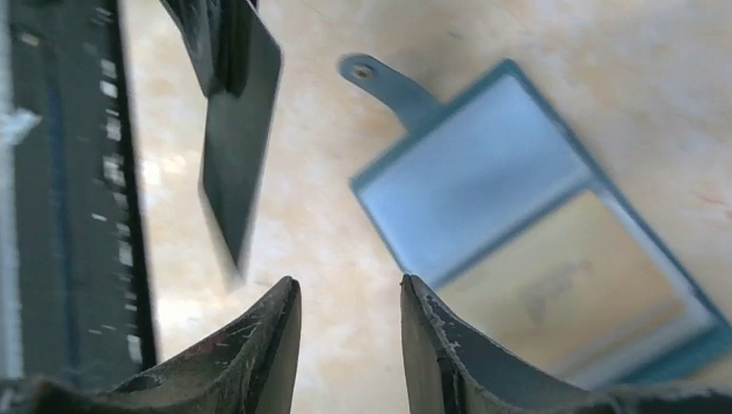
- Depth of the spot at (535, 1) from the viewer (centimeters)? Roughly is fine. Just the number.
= 25
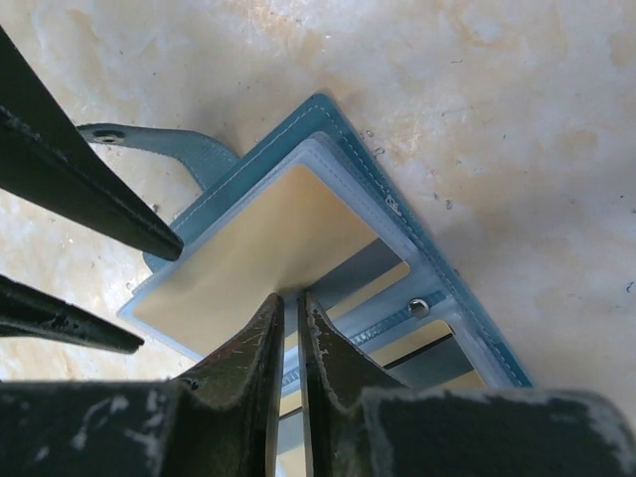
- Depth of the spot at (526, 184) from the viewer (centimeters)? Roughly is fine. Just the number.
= 13
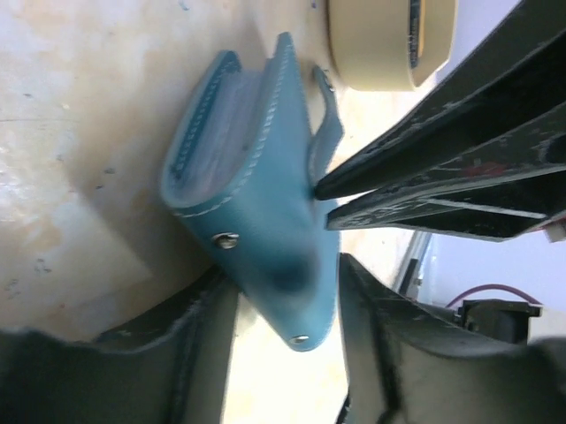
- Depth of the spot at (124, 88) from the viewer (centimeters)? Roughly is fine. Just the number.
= 10
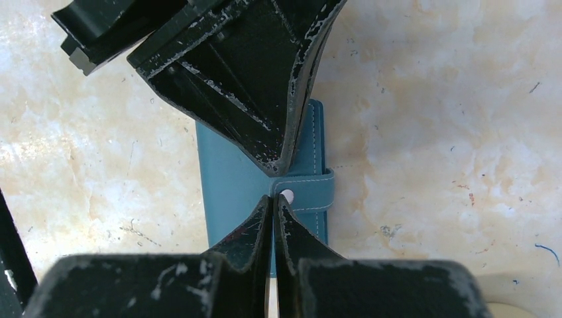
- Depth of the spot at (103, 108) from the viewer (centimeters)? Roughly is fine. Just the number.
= 19
